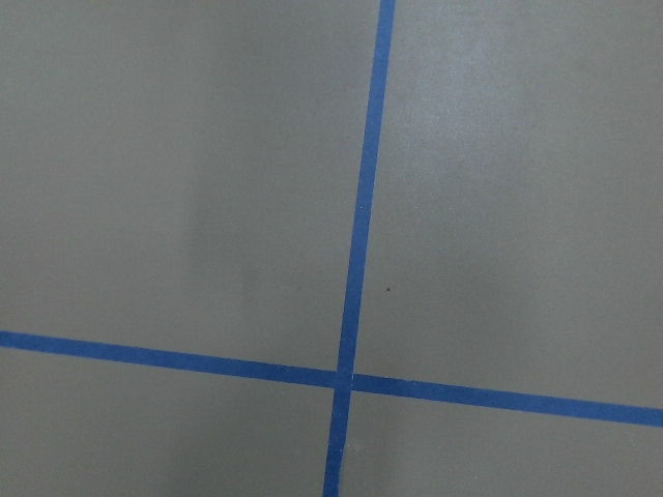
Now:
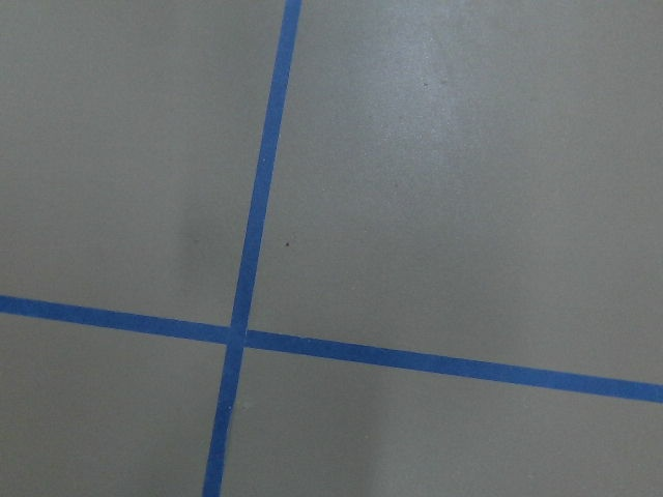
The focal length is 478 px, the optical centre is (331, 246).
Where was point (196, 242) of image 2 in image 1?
[300, 290]
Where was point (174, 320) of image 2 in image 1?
[283, 366]
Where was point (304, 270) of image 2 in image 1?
[405, 314]
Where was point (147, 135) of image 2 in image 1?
[248, 188]
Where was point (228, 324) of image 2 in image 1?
[335, 369]
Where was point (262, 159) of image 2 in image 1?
[359, 208]
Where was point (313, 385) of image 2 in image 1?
[420, 427]
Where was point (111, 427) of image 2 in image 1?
[227, 471]
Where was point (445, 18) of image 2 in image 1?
[530, 64]
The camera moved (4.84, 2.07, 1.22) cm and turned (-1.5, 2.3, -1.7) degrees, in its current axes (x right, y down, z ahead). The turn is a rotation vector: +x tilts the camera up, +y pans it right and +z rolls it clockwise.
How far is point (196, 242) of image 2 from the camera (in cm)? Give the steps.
Same point in image 1: (300, 290)
Lens distortion: small
Corrected for the turn = (300, 290) rotated by (1.5, -2.3, 1.7) degrees = (280, 276)
Disparity in x = 280 - 196 = 84 px
Pixels from centre = 280 - 331 = -51 px
Depth = (focal length * move right - pixels from centre * move ahead) / disparity = (478 * 4.84 - (-51) * 1.22) / 84 = (2313.52 - (-62.22)) / 84 = 2375.74 / 84 = 28.3 cm
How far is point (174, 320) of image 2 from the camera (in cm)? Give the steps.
Same point in image 1: (283, 366)
Lens distortion: small
Corrected for the turn = (283, 366) rotated by (1.5, -2.3, 1.7) degrees = (261, 352)
Disparity in x = 261 - 174 = 87 px
Pixels from centre = 261 - 331 = -70 px
Depth = (focal length * move right - pixels from centre * move ahead) / disparity = (478 * 4.84 - (-70) * 1.22) / 87 = (2313.52 - (-85.4)) / 87 = 2398.92 / 87 = 27.6 cm
